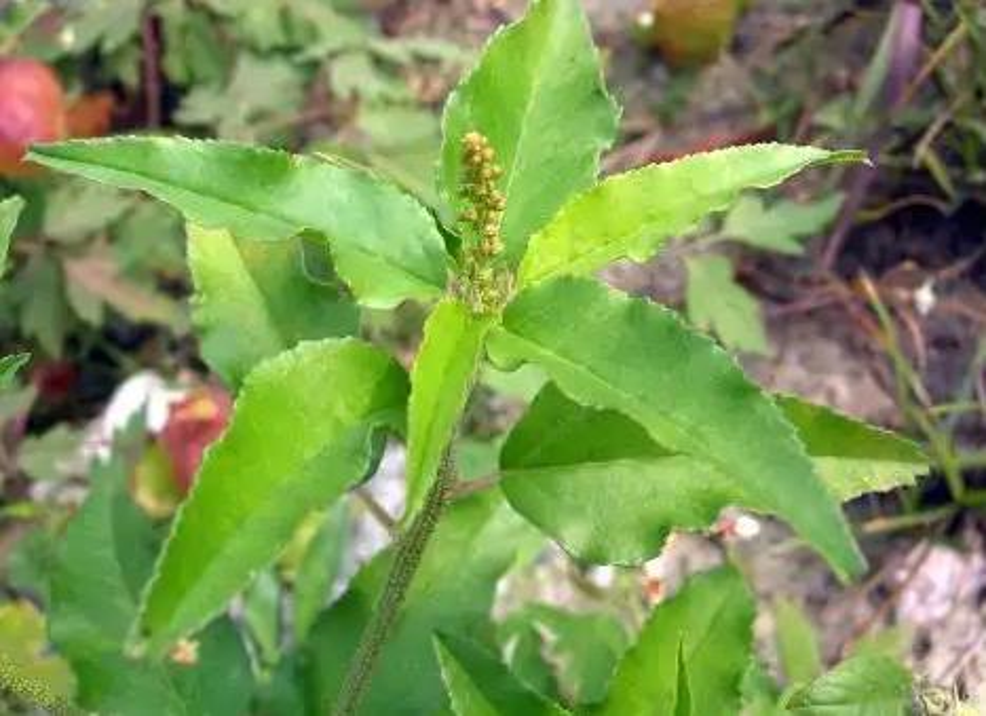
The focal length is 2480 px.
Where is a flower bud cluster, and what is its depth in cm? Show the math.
Location: (482, 227)
Opposite edges: (476, 132), (486, 311)
Size in pixels = √((486 - 476)² + (311 - 132)²) = 179 px
True size ≈ 2.1 cm
Distance from the camera = focal length × true size / size in pixels = 2480 × 2.1 / 179 = 29.1 cm
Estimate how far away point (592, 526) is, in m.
0.304
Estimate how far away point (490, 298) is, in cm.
29.5
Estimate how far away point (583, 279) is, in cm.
28.7
